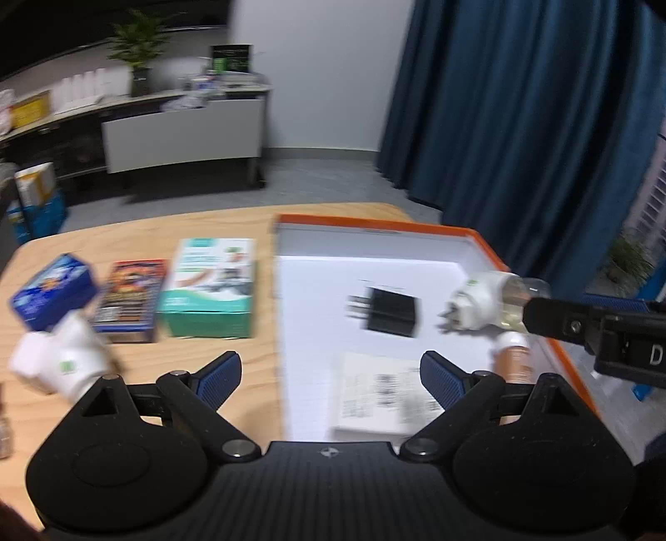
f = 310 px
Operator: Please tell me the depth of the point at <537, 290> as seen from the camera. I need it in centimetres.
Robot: It's about 23.4 cm away.
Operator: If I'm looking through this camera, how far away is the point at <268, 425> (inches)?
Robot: Depth: 7.5 in.
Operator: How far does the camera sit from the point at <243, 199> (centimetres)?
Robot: It's about 122.8 cm away.
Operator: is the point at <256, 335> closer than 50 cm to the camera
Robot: yes
